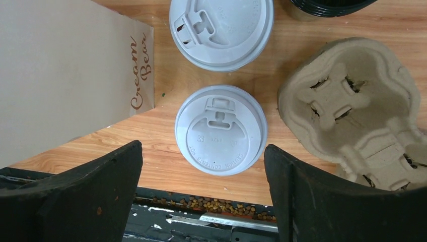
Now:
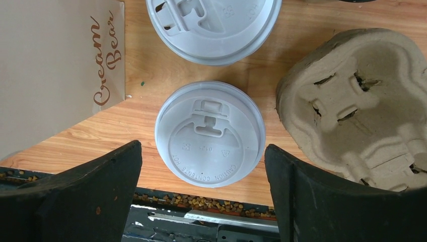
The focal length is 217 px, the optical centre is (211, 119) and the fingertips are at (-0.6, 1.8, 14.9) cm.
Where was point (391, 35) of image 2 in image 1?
[366, 41]
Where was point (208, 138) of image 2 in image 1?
[219, 130]
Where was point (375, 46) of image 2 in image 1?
[355, 51]
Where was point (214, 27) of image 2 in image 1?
[221, 41]
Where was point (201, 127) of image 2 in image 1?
[212, 121]
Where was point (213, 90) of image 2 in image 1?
[222, 90]
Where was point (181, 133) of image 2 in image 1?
[196, 127]
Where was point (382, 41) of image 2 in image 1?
[359, 47]
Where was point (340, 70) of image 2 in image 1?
[331, 74]
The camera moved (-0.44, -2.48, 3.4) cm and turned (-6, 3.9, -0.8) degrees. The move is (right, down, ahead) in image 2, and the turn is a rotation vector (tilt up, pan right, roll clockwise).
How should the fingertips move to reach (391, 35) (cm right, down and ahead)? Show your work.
In image 1: (366, 41)
Lens distortion: small
Without the rotation = (366, 41) rotated by (6, -3.9, 0.8) degrees = (352, 21)
Parallax in x = 352 - 391 = -39 px
Pixels from centre = 352 - 211 = 141 px
Depth = (focal length * move right - pixels from centre * move ahead) / parallax = (217 * (-0.44) - 141 * 3.4) / (-39) = (-95.48 - 479.4) / (-39) = -574.88 / (-39) = 14.7 cm
Right of the camera: about 12.4 cm
Down from the camera: about -5.8 cm
From the fingertips = (right, down, depth) - fingertips = (12.4, -5.8, 14.7) - (-0.6, 1.8, 14.9) = (13.0, -7.6, -0.2) cm
Between the fingers? no
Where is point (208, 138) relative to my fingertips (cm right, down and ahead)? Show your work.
In image 1: (219, 130)
Lens distortion: small
Without the rotation = (219, 130) rotated by (6, -3.9, 0.8) degrees = (204, 107)
Parallax in y = 107 - 138 = -31 px
Pixels from centre = 107 - 119 = -12 px
Depth = (focal length * move down - pixels from centre * move ahead) / parallax = (217 * (-2.48) - (-12) * 3.4) / (-31) = (-538.16 - (-40.8)) / (-31) = -497.36 / (-31) = 16.0 cm
Right of the camera = (x - centre x) * depth / focal length = (208 - 211) * 16.0 / 217 = -0.2 cm
Down from the camera = (y - centre y) * depth / focal length = (138 - 119) * 16.0 / 217 = 1.4 cm
From the fingertips = (right, down, depth) - fingertips = (-0.2, 1.4, 16.0) - (-0.6, 1.8, 14.9) = (0.4, -0.4, 1.1) cm
Between the fingers? maybe
